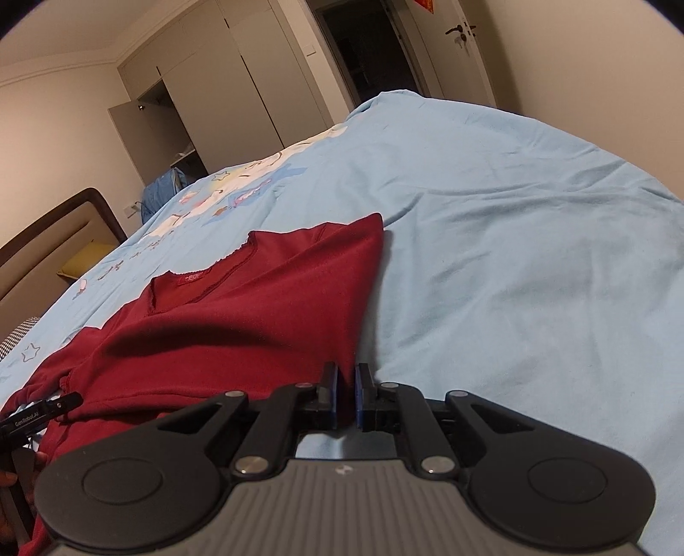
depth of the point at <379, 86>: 3.346 m
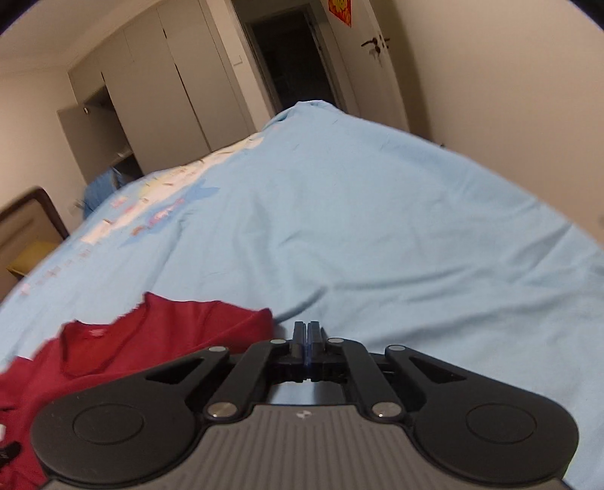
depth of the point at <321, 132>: 0.543 m
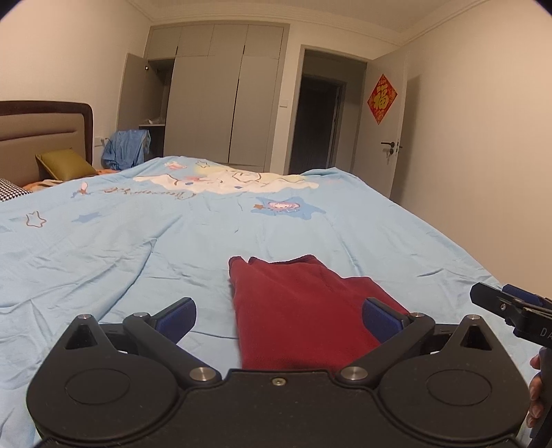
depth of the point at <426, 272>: 0.540 m
